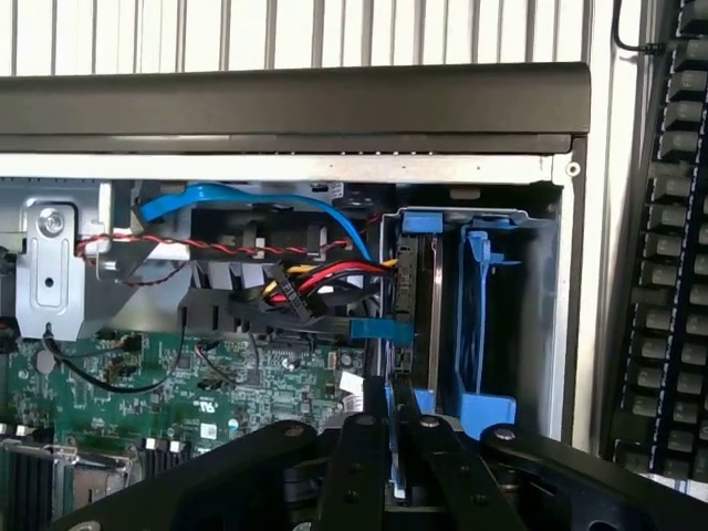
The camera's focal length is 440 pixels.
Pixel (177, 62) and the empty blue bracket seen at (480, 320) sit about 33.4 centimetres from each other.
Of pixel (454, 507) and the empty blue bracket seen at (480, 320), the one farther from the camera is the empty blue bracket seen at (480, 320).
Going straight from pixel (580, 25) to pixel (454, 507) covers 37.0 centimetres.
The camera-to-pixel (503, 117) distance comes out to 16.0 centimetres.
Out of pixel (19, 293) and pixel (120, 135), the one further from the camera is pixel (19, 293).
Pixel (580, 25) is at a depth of 32.1 centimetres.
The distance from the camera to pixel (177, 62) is 36.8 centimetres.
